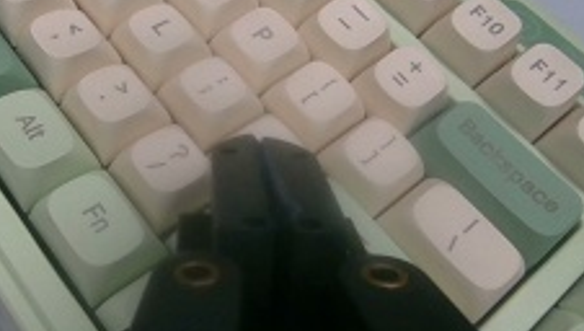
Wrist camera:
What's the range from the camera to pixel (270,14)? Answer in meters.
about 0.133 meters
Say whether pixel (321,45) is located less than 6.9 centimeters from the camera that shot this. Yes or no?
no
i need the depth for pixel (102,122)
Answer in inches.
about 4.3 inches
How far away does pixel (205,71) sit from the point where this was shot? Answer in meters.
about 0.121 meters
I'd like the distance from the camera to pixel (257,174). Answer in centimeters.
about 9.0 centimeters
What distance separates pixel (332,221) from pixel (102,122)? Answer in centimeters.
about 5.4 centimeters
